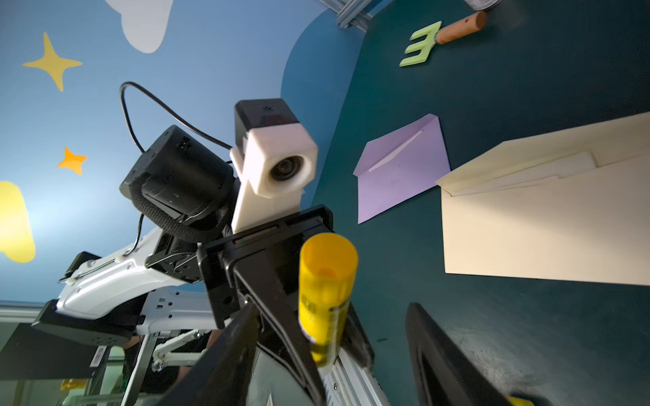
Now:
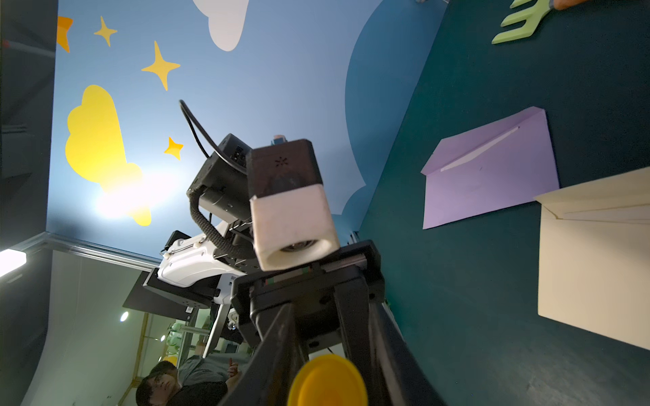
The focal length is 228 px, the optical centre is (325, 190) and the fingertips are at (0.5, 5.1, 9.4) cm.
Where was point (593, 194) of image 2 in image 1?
[471, 173]
